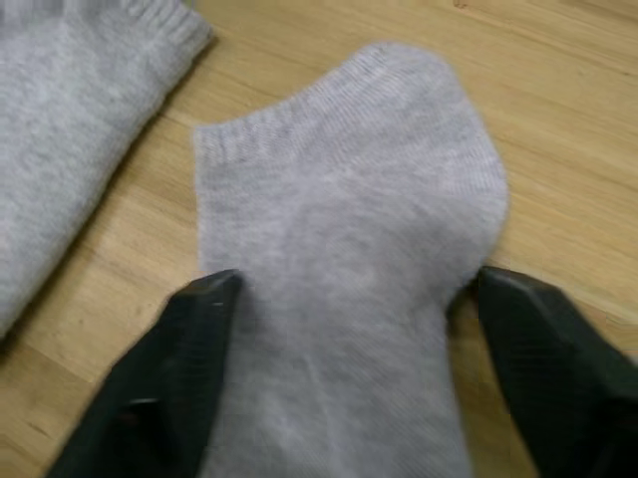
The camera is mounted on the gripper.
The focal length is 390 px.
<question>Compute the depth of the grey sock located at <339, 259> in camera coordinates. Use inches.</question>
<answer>about 3.7 inches</answer>
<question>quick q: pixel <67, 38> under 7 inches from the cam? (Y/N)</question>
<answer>Y</answer>
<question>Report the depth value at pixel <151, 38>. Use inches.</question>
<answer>about 5.1 inches</answer>
